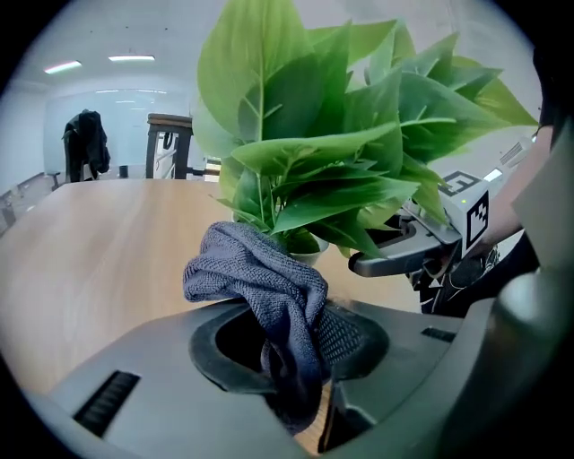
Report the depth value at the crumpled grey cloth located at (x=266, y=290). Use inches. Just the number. 3.1
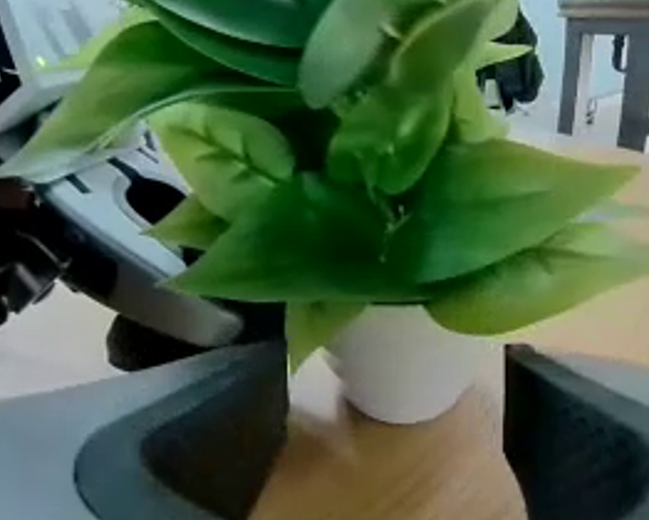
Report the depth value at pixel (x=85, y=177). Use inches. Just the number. 6.2
